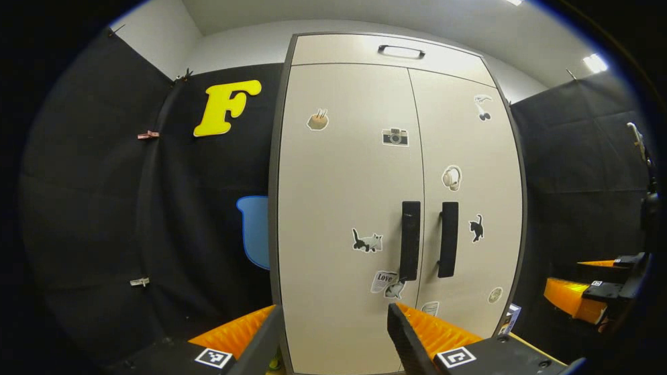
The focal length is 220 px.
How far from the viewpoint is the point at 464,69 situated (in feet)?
1.310

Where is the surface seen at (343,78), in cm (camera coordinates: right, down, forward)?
(2.1, -25.8, 39.2)

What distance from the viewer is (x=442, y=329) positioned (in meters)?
0.086

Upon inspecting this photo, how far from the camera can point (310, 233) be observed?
0.351 metres

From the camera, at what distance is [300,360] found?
32.0 cm

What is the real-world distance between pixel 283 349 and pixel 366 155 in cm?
48.2

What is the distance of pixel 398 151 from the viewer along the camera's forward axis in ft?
1.204

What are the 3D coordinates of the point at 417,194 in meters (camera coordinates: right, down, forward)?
(0.148, 0.011, 0.356)

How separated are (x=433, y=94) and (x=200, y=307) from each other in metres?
1.182

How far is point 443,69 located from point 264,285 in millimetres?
965

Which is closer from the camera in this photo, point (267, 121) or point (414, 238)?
point (414, 238)

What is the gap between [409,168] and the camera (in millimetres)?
363

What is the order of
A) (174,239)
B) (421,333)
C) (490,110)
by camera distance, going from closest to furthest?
(421,333) → (490,110) → (174,239)

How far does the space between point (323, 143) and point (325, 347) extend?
1.517 feet

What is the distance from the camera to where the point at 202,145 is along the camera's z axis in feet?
2.470

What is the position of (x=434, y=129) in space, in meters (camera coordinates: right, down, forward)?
(0.194, -0.133, 0.372)

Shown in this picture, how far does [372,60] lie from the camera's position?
40.0 centimetres

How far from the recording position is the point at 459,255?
34.1cm

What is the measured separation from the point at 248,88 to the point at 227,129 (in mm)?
232

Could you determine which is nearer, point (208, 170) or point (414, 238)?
point (414, 238)

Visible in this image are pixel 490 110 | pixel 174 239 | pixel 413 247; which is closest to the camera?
pixel 413 247

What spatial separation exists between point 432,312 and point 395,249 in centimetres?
18.8

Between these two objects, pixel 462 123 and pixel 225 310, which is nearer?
pixel 462 123
